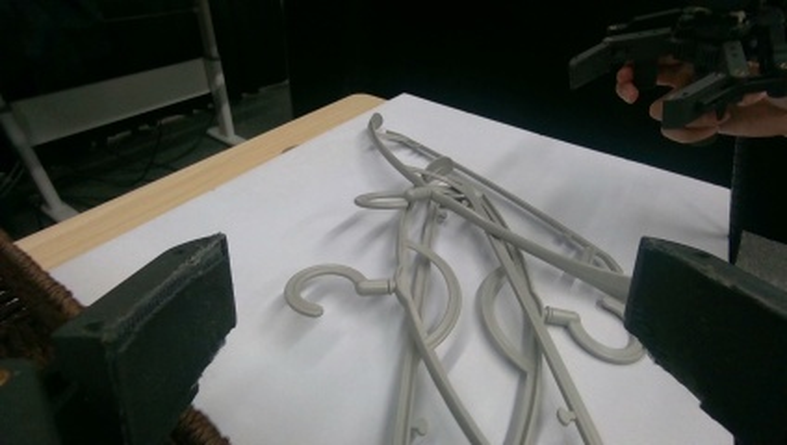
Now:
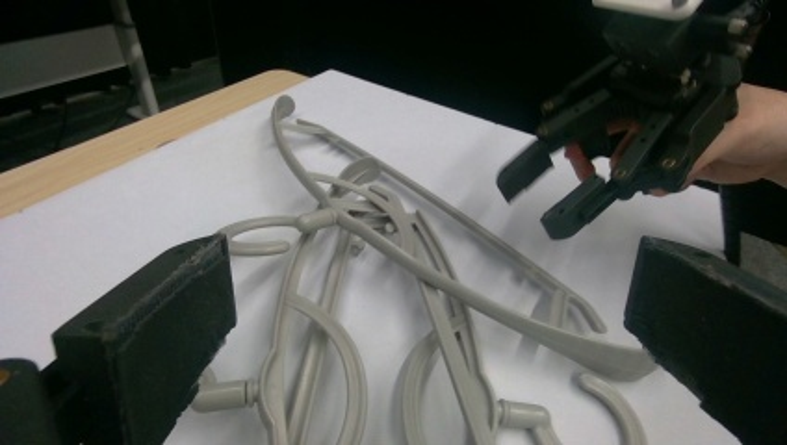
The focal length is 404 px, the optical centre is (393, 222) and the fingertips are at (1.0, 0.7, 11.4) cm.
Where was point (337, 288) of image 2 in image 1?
[431, 239]
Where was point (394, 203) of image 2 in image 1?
[467, 188]
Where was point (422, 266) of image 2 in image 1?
[493, 224]
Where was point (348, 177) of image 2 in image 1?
[431, 169]
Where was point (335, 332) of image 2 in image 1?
[437, 261]
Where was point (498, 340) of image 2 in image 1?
[544, 275]
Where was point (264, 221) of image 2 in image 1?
[383, 193]
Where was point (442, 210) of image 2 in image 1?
[501, 194]
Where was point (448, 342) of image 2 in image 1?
[512, 272]
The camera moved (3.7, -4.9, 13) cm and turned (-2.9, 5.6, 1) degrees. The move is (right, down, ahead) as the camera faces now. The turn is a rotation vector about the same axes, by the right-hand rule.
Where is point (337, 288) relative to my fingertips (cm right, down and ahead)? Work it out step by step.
Match in image 1: (431, 239)
Lens distortion: small
With the camera's turn undone = (431, 239) rotated by (2.9, -5.6, -1) degrees = (391, 218)
Disparity in y = 218 - 288 = -70 px
Pixels from centre = 218 - 222 = -4 px
Depth = (focal length * move down - pixels from centre * move ahead) / disparity = (404 * (-4.9) - (-4) * 13) / (-70) = (-1979.6 - (-52)) / (-70) = -1927.6 / (-70) = 27.5 cm
Right of the camera = (x - centre x) * depth / focal length = (337 - 393) * 27.5 / 404 = -3.8 cm
Down from the camera = (y - centre y) * depth / focal length = (288 - 222) * 27.5 / 404 = 4.5 cm
From the fingertips = (right, down, depth) - fingertips = (-3.8, 4.5, 27.5) - (1.0, 0.7, 11.4) = (-4.8, 3.8, 16.1) cm
Would the fingertips close on that exact spot? no
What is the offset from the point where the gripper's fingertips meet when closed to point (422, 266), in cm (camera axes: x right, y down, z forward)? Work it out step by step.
Match in image 1: (493, 224)
Lens distortion: small
With the camera's turn undone = (493, 224) rotated by (2.9, -5.6, -1) degrees = (452, 202)
Disparity in y = 202 - 266 = -64 px
Pixels from centre = 202 - 222 = -20 px
Depth = (focal length * move down - pixels from centre * move ahead) / disparity = (404 * (-4.9) - (-20) * 13) / (-64) = (-1979.6 - (-260)) / (-64) = -1719.6 / (-64) = 26.9 cm
Right of the camera = (x - centre x) * depth / focal length = (422 - 393) * 26.9 / 404 = 1.9 cm
Down from the camera = (y - centre y) * depth / focal length = (266 - 222) * 26.9 / 404 = 2.9 cm
From the fingertips = (right, down, depth) - fingertips = (1.9, 2.9, 26.9) - (1.0, 0.7, 11.4) = (0.9, 2.2, 15.5) cm
Would the fingertips close on that exact spot? no
